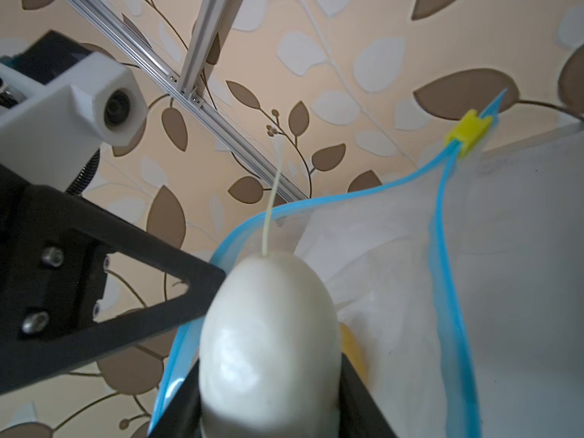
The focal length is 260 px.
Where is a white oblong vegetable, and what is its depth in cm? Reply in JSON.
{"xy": [268, 325], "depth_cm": 7.1}
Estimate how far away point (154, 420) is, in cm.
7.1
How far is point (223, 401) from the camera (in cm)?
6.8
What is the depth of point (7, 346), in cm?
8.1
